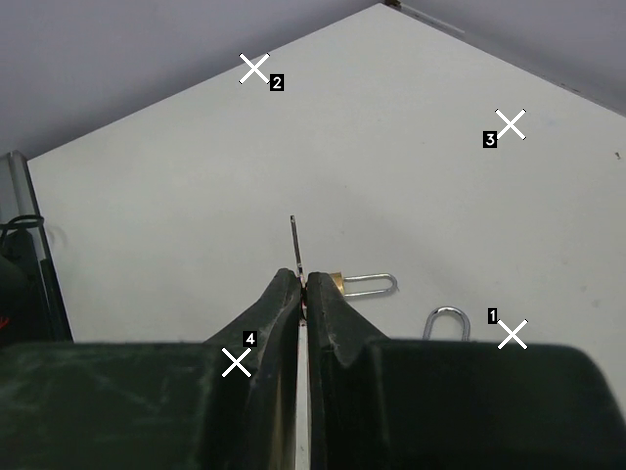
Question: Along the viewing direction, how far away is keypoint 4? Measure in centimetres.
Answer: 3.6cm

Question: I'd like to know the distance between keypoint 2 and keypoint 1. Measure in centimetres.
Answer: 57.3cm

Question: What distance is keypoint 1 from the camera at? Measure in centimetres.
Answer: 34.5cm

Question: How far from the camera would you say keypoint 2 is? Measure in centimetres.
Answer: 67.0cm

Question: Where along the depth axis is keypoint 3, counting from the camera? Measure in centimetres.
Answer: 50.8cm

